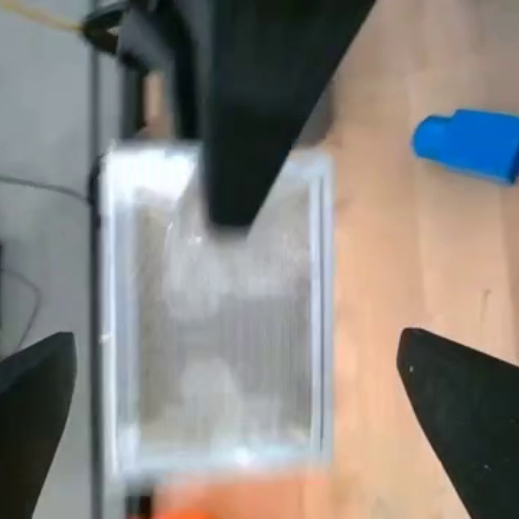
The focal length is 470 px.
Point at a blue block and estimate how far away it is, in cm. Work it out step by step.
Position in the image: (477, 142)
Edges: (464, 171), (480, 112)
Apparent span = √((480 − 464)² + (171 − 112)²) = 61 px
Physical span ≈ 3.4 cm
Distance from the camera = focal length × physical span / apparent span = 470 × 3.4 / 61 = 26.2 cm
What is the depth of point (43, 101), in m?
2.263
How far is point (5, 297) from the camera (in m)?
2.344
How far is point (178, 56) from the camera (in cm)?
13.8
